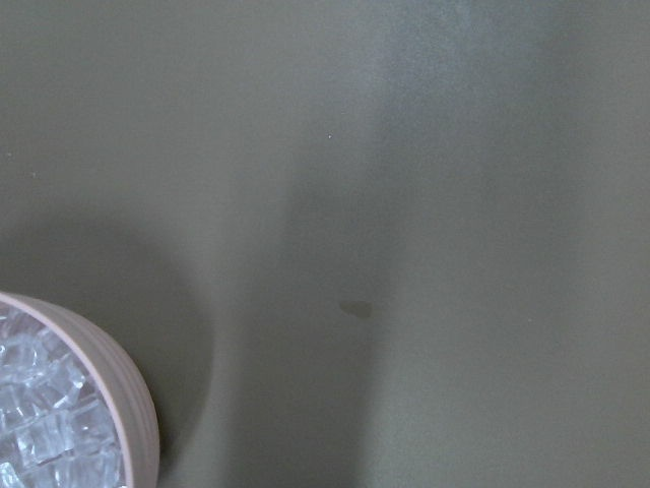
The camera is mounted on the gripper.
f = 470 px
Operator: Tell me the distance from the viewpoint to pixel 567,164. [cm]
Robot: Approximately 29.9 centimetres
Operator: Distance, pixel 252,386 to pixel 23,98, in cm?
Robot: Approximately 27.3 centimetres
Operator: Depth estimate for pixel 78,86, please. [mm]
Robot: Approximately 344 millimetres
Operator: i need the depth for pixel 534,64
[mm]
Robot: Approximately 304 millimetres
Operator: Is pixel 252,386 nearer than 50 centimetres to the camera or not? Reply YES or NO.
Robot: YES
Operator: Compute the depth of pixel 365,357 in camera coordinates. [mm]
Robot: Approximately 310 millimetres
